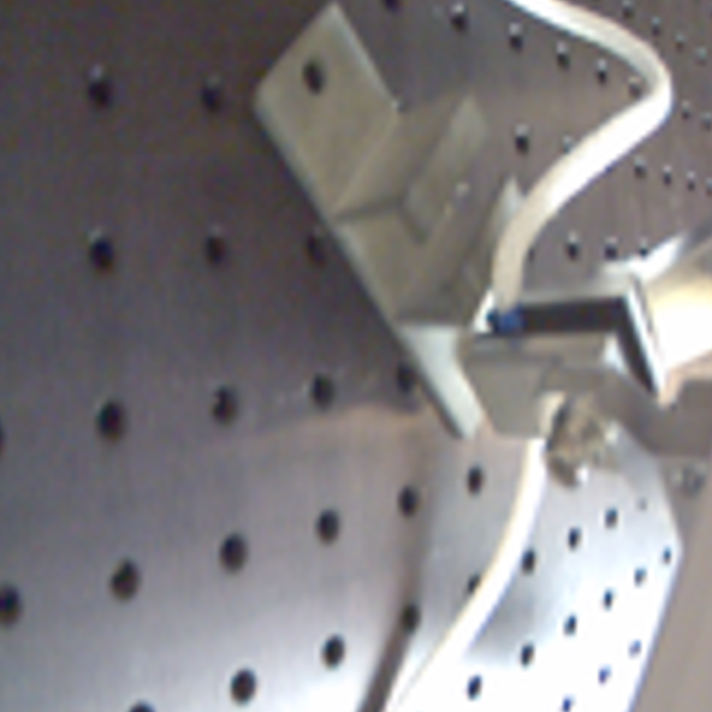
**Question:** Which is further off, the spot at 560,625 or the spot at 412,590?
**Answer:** The spot at 560,625.

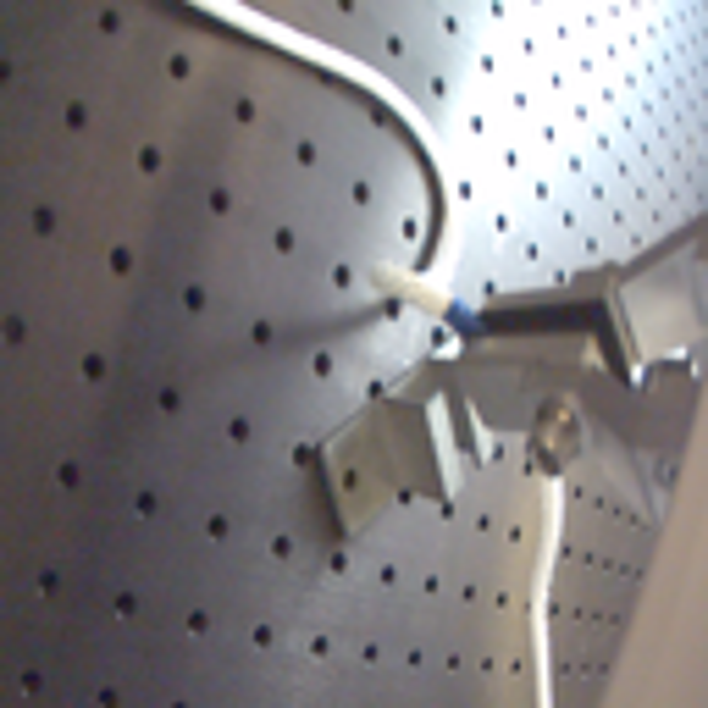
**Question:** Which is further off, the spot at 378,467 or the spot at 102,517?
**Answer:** The spot at 378,467.

